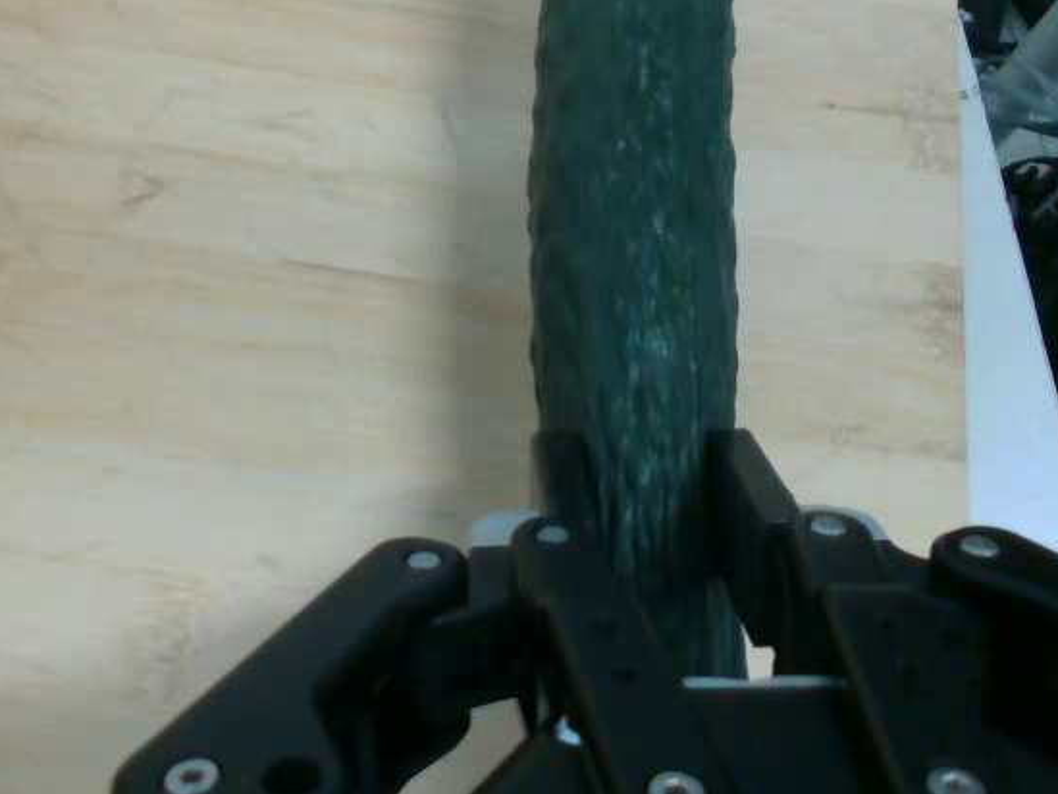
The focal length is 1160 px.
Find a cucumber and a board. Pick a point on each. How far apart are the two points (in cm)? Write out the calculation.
Cucumber: pixel (634, 290), depth: about 19.3 cm
Board: pixel (168, 290), depth: about 26.2 cm
Difference across the image: about 9.4 cm
Depth difference = 26.2 - 19.3 = 6.9 cm
Total distance = sqrt(difference across the image^2 + depth difference^2) = sqrt(9.4^2 + 6.9^2) = 11.7 cm
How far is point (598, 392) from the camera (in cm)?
19.0
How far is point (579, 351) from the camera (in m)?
0.194
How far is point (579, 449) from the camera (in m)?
0.183
